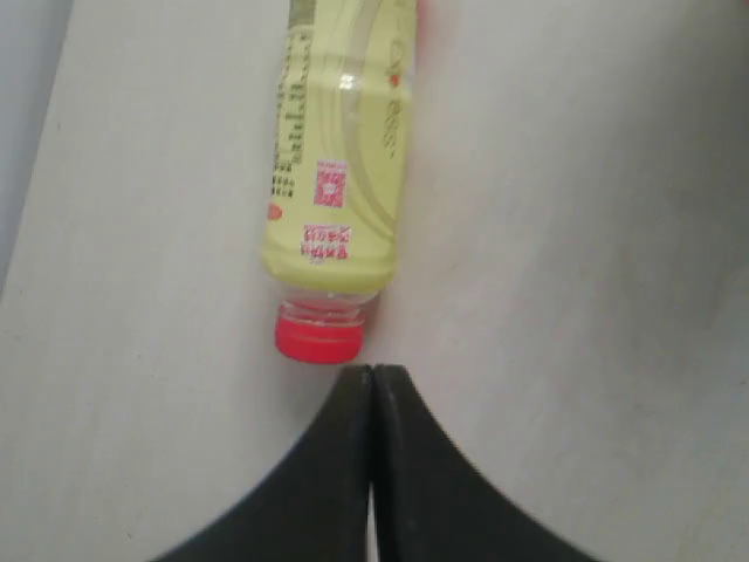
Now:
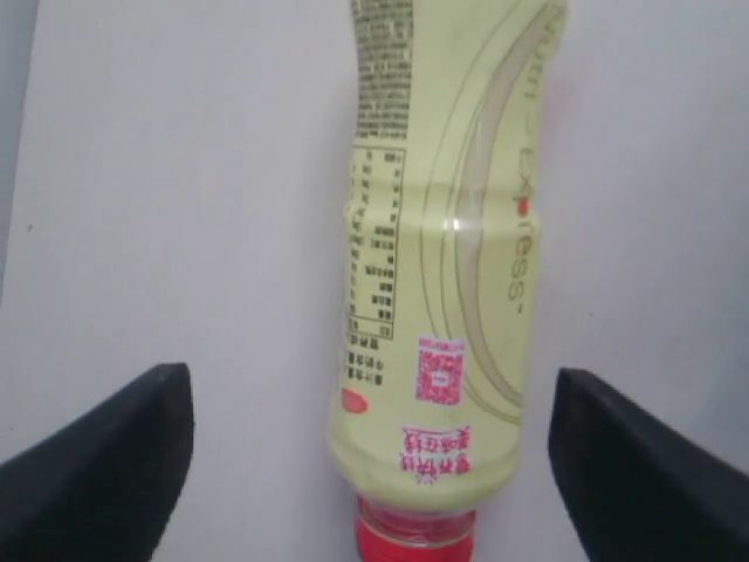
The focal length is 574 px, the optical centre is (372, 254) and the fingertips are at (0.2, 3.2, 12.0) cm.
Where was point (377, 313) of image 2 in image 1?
[291, 146]
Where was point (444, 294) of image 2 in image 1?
[333, 130]
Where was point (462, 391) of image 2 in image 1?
[345, 199]
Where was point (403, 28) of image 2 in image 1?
out of view
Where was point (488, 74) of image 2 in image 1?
out of view
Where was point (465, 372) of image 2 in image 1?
[347, 187]
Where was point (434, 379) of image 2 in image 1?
[325, 189]
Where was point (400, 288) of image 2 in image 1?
[306, 126]
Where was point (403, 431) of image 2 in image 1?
[304, 228]
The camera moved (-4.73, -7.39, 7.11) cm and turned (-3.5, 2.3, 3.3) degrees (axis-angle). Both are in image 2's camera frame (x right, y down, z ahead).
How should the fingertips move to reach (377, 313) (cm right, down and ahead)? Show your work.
In image 1: (291, 146)
Lens distortion: small
With the camera's turn undone = (291, 146) rotated by (3.5, -2.3, -3.3) degrees = (259, 114)
Parallax in y = 114 - 313 = -199 px
Pixels from centre = 114 - 254 = -140 px
Depth = (focal length · move down - pixels from centre · move ahead) / parallax = (574 · (-7.39) - (-140) · 7.11) / (-199) = (-4241.86 - (-995.4)) / (-199) = -3246.46 / (-199) = 16.3 cm
Right of the camera = (x - centre x) · depth / focal length = (377 - 372) · 16.3 / 574 = 0.1 cm
Down from the camera = (y - centre y) · depth / focal length = (313 - 254) · 16.3 / 574 = 1.7 cm
Offset = (right, down, depth) - fingertips = (0.1, 1.7, 16.3) - (0.2, 3.2, 12.0) = (-0.1, -1.5, 4.3) cm
Would the fingertips close on that exact spot? no
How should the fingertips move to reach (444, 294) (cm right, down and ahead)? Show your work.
In image 1: (333, 130)
Lens distortion: small
With the camera's turn undone = (333, 130) rotated by (3.5, -2.3, -3.3) degrees = (301, 95)
Parallax in y = 95 - 294 = -199 px
Pixels from centre = 95 - 254 = -159 px
Depth = (focal length · move down - pixels from centre · move ahead) / parallax = (574 · (-7.39) - (-159) · 7.11) / (-199) = (-4241.86 - (-1130.49)) / (-199) = -3111.37 / (-199) = 15.6 cm
Right of the camera = (x - centre x) · depth / focal length = (444 - 372) · 15.6 / 574 = 2.0 cm
Down from the camera = (y - centre y) · depth / focal length = (294 - 254) · 15.6 / 574 = 1.1 cm
Offset = (right, down, depth) - fingertips = (2.0, 1.1, 15.6) - (0.2, 3.2, 12.0) = (1.8, -2.1, 3.6) cm
Would the fingertips close on that exact spot? no
